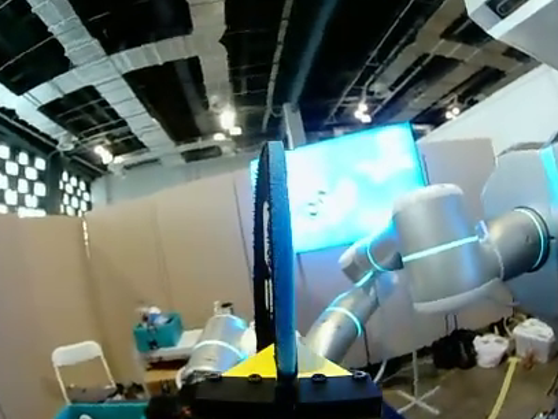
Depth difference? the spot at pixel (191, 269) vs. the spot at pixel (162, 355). About 0.64 m further away.
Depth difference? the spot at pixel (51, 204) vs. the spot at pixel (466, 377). About 3.98 m further away.
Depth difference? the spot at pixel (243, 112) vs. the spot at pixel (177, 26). About 3.14 m further away.
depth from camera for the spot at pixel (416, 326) That's 2.11 m.
